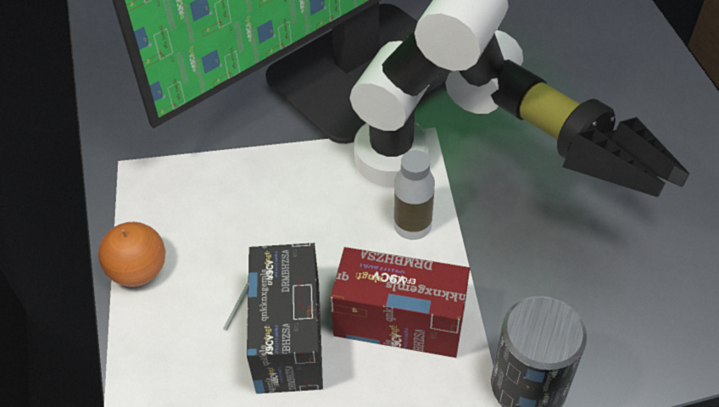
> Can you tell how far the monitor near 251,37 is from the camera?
About 95.5 cm
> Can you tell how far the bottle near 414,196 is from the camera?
About 91.6 cm
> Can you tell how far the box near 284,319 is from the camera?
About 82.8 cm
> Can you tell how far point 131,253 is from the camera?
About 90.1 cm
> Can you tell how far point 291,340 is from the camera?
About 81.4 cm
